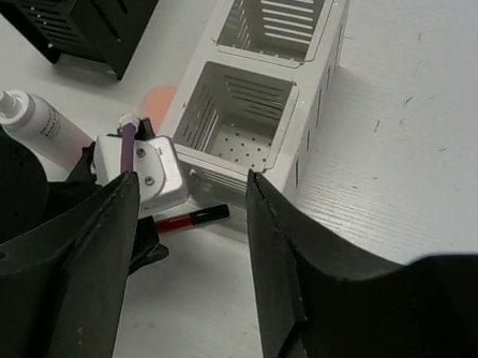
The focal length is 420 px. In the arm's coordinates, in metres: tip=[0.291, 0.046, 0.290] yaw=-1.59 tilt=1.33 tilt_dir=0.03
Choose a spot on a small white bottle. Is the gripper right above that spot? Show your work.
Small white bottle: at (25, 116)
Where the gripper would land: (260, 273)
Gap right in the picture ~ -0.182 m
Gap up in the picture ~ 0.113 m
Picture right, in the arm's axes = (cos(yaw), sin(yaw)) = (cos(-1.59), sin(-1.59)) = (-0.019, -1.000)
Picture up, in the arm's axes = (-sin(yaw), cos(yaw)) = (1.000, -0.019)
Move = gap right * picture right + gap up * picture up = -0.182 * (-0.019, -1.000) + 0.113 * (1.000, -0.019) = (0.116, 0.180) m
Goal = tip + move = (0.291, 0.046) + (0.116, 0.180) = (0.407, 0.226) m
Length of the move = sqrt(0.116**2 + 0.180**2) = 0.214 m
Lined up (within 0.02 m)? 0.214 >= 0.02, so no
